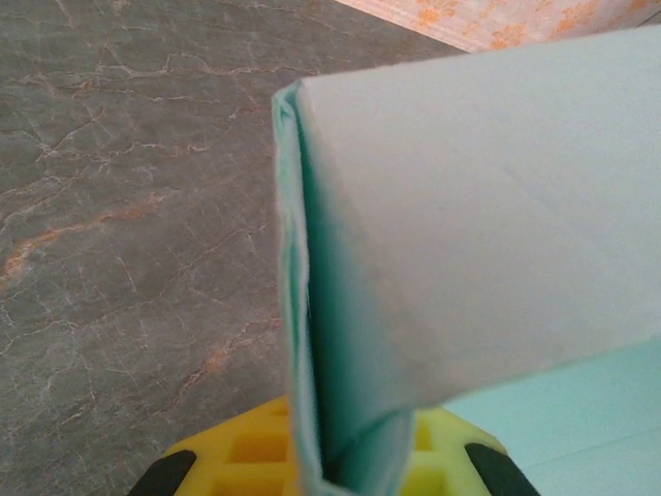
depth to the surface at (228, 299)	25.3 centimetres
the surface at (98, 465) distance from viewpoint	19.1 centimetres
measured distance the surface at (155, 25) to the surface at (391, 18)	28.6 centimetres
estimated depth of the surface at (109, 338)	21.1 centimetres
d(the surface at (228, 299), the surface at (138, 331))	5.5 centimetres
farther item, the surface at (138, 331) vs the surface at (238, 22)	the surface at (238, 22)
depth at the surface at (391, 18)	46.9 centimetres
